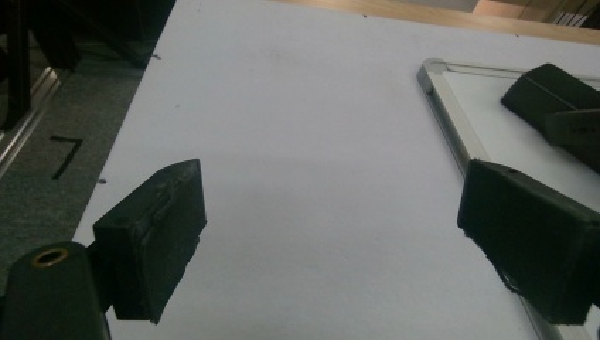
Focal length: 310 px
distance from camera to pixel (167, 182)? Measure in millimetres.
It's about 80 mm away.

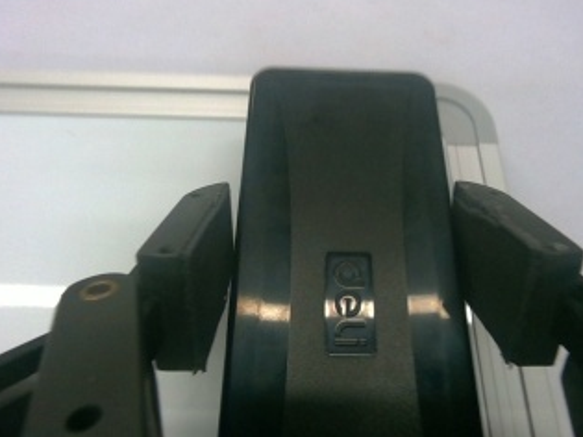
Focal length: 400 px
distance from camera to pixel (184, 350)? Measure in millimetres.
It's about 72 mm away.

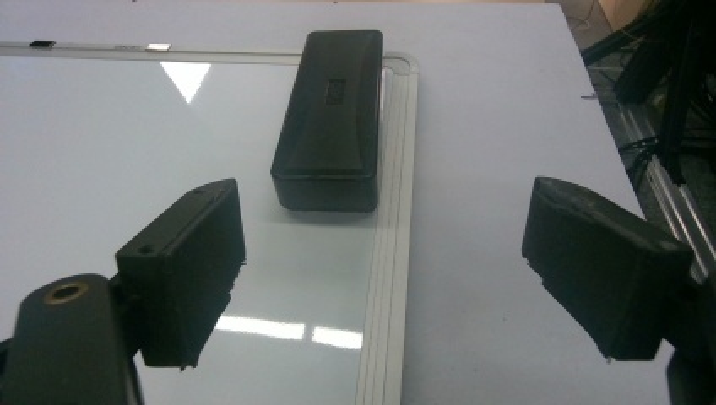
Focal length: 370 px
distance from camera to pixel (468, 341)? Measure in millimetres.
It's about 158 mm away.

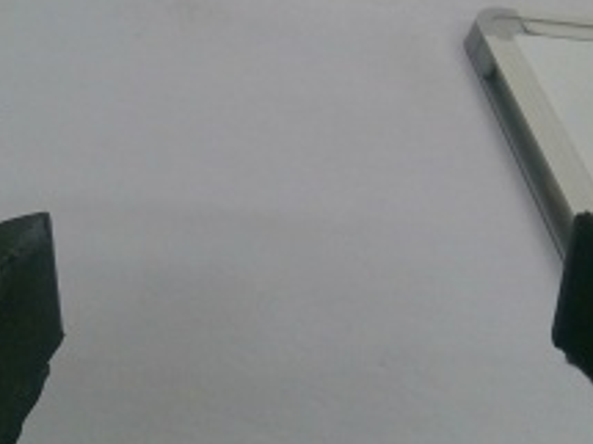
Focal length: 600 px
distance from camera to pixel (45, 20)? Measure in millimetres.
It's about 245 mm away.

